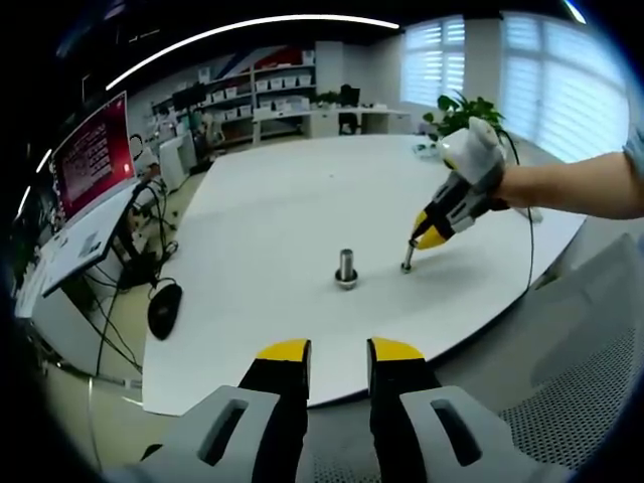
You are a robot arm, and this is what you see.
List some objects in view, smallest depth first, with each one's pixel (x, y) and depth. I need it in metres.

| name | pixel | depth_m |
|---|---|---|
| black computer mouse | [163, 308] | 0.274 |
| green potted plant | [457, 111] | 0.723 |
| computer monitor | [194, 95] | 2.534 |
| black office chair | [349, 97] | 3.314 |
| white storage bin | [262, 86] | 3.937 |
| white storage bin | [304, 81] | 4.118 |

